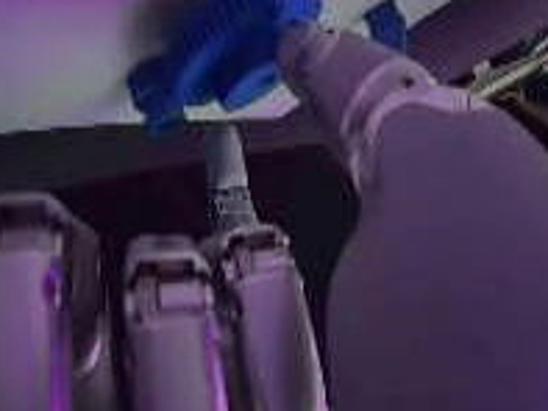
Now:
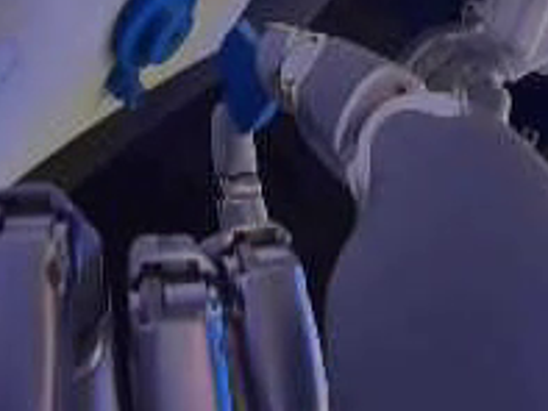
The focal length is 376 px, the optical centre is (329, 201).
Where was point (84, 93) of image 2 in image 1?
[96, 71]
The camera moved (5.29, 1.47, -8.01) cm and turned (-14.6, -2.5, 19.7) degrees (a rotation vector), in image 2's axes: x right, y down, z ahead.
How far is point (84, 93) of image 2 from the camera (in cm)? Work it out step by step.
Same point in image 1: (96, 71)
Lens distortion: too large to triangulate
Depth by eye ≈ 19.3 cm
